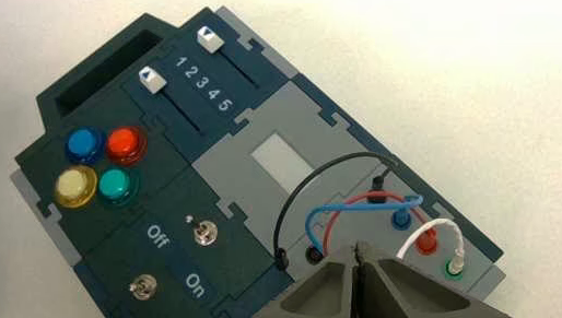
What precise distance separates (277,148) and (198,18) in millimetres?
145

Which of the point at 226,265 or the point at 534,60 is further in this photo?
the point at 534,60

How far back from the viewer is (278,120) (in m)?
0.351

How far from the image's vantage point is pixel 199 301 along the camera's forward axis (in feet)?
1.013

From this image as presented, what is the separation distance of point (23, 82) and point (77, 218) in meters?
0.249

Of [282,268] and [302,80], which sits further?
[302,80]

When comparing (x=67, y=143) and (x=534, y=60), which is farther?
(x=534, y=60)

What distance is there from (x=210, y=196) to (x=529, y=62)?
12.47 inches

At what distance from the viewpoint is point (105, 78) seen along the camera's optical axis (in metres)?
0.416

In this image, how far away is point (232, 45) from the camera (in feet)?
1.270

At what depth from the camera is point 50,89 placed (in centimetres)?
41.1

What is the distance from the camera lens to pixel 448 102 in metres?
0.420

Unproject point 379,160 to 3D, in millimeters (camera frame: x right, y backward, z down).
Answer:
(70, -322, 1)

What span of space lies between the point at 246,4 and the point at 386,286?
0.462 meters

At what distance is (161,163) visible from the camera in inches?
14.05

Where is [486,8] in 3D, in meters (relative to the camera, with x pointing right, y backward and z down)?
(0.205, -0.452, -0.151)

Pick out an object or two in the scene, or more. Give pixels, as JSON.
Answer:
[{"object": "wires", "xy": [350, 207]}]

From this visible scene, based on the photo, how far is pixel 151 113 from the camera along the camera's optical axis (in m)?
0.377
